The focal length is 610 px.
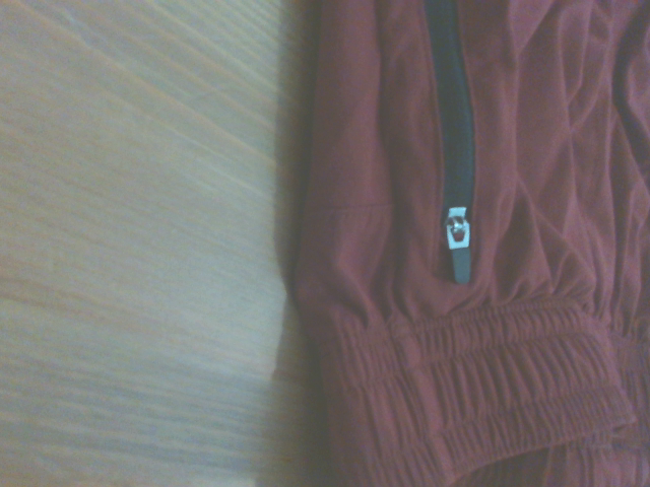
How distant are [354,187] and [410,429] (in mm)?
65

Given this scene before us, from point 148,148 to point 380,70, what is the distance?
0.212ft

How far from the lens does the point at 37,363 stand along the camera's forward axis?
4.72 inches

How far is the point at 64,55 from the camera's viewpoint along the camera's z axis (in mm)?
125

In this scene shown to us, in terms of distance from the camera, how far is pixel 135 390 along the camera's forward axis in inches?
5.24

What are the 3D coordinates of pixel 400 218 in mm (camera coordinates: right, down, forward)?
(21, -9, 163)

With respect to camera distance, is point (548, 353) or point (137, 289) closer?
point (137, 289)

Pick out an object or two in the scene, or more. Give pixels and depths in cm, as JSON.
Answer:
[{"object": "shorts", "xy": [529, 335], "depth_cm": 19.4}]

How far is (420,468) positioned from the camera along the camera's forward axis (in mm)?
160

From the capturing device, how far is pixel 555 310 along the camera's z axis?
202mm

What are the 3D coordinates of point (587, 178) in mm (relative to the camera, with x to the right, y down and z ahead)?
(110, -30, 257)

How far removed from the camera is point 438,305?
17.0cm

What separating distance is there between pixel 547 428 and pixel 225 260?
0.109 m

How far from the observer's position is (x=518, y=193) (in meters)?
0.191

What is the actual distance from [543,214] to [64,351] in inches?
5.99

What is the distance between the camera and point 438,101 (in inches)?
6.45
